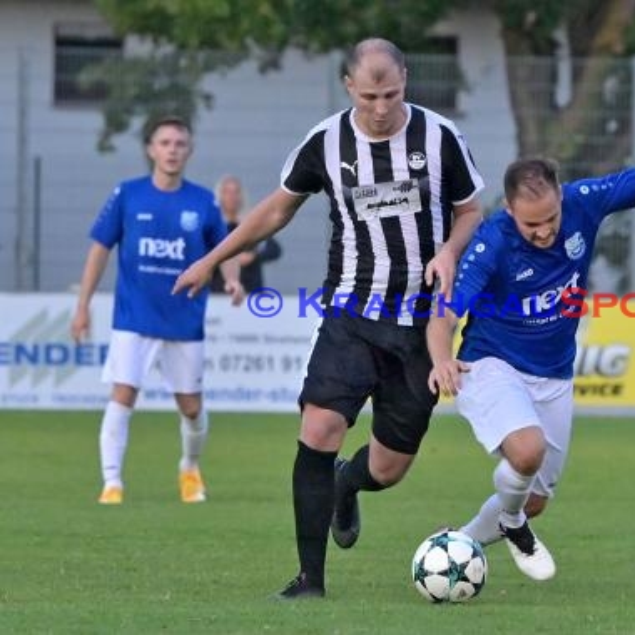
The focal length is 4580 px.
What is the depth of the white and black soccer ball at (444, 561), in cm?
1732.8
